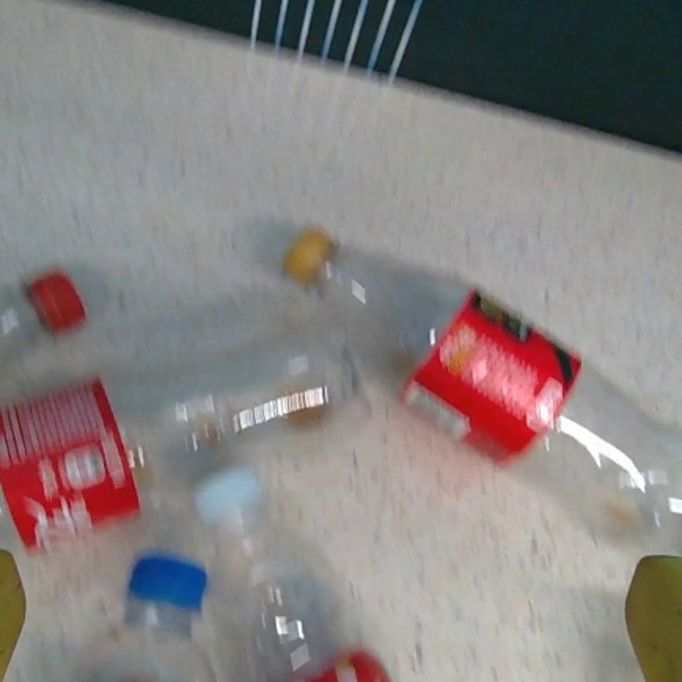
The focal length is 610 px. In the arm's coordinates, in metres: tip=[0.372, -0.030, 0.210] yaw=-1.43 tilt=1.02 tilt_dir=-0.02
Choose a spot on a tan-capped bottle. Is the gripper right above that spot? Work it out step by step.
Tan-capped bottle: pixel (491, 379)
Where the gripper would land: (215, 662)
Offset right in the image ~ 0.113 m
Offset up in the image ~ 0.119 m
Image right, in the arm's axes = (cos(yaw), sin(yaw)) = (cos(-1.43), sin(-1.43)) = (0.140, -0.990)
Image up, in the arm's axes = (-sin(yaw), cos(yaw)) = (0.990, 0.140)
Move = offset right * image right + offset up * image up = 0.113 * (0.140, -0.990) + 0.119 * (0.990, 0.140) = (0.134, -0.095) m
New position = tip + move = (0.372, -0.030) + (0.134, -0.095) = (0.506, -0.125) m
Distance to move = sqrt(0.134**2 + (-0.095)**2) = 0.164 m
Lined up (within 0.02 m)? 0.164 >= 0.02, so no
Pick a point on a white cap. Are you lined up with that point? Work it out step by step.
White cap: pixel (230, 492)
Where the gripper would land: (215, 662)
Offset right in the image ~ 0.000 m
Offset up in the image ~ 0.064 m
Image right, in the arm's axes = (cos(yaw), sin(yaw)) = (cos(-1.43), sin(-1.43)) = (0.140, -0.990)
Image up, in the arm's axes = (-sin(yaw), cos(yaw)) = (0.990, 0.140)
Move = offset right * image right + offset up * image up = 0.000 * (0.140, -0.990) + 0.064 * (0.990, 0.140) = (0.063, 0.009) m
New position = tip + move = (0.372, -0.030) + (0.063, 0.009) = (0.435, -0.021) m
Distance to move = sqrt(0.063**2 + 0.009**2) = 0.064 m
Lined up (within 0.02 m)? 0.064 >= 0.02, so no
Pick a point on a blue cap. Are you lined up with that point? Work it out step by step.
Blue cap: pixel (167, 580)
Where the gripper would land: (215, 662)
Offset right in the image ~ -0.022 m
Offset up in the image ~ 0.026 m
Image right, in the arm's axes = (cos(yaw), sin(yaw)) = (cos(-1.43), sin(-1.43)) = (0.140, -0.990)
Image up, in the arm's axes = (-sin(yaw), cos(yaw)) = (0.990, 0.140)
Move = offset right * image right + offset up * image up = -0.022 * (0.140, -0.990) + 0.026 * (0.990, 0.140) = (0.023, 0.025) m
New position = tip + move = (0.372, -0.030) + (0.023, 0.025) = (0.395, -0.005) m
Distance to move = sqrt(0.023**2 + 0.025**2) = 0.034 m
Lined up (within 0.02 m)? 0.034 >= 0.02, so no
